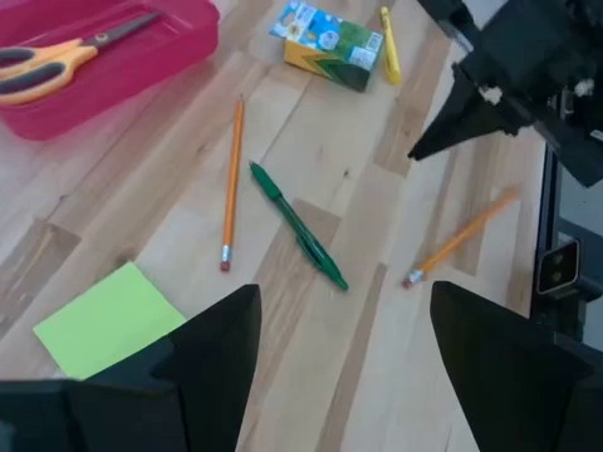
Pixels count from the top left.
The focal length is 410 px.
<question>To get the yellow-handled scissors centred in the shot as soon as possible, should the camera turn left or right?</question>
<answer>Left</answer>
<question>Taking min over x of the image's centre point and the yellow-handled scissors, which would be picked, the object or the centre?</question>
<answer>The object</answer>
